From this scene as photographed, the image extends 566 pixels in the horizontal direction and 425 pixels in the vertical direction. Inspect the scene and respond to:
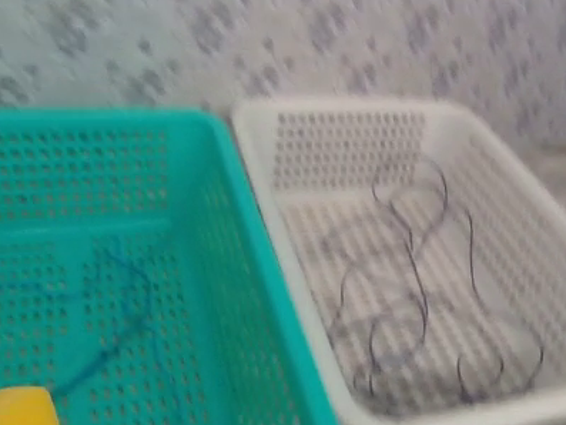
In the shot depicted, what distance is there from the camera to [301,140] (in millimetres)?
559

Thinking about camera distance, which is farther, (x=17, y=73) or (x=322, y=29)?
(x=322, y=29)

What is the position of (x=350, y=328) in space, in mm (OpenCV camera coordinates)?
(57, 97, 468)

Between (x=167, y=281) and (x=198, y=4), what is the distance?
23.9 centimetres

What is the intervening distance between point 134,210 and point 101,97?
0.105m

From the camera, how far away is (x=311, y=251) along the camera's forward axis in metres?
0.531

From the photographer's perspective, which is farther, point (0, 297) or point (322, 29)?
point (322, 29)

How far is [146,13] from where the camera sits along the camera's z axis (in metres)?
0.476

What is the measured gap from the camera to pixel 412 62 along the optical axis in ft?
2.026

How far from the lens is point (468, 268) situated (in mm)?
543

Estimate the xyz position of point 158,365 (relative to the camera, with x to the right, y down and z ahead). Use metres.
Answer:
(-0.091, 0.114, 0.422)

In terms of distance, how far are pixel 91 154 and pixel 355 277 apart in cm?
25.5

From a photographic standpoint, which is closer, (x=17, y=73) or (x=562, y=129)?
(x=17, y=73)

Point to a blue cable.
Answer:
(101,352)

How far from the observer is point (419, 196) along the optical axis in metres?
0.613

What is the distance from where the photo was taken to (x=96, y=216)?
1.688 ft

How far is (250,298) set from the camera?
384 mm

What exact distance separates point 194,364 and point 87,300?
0.104 metres
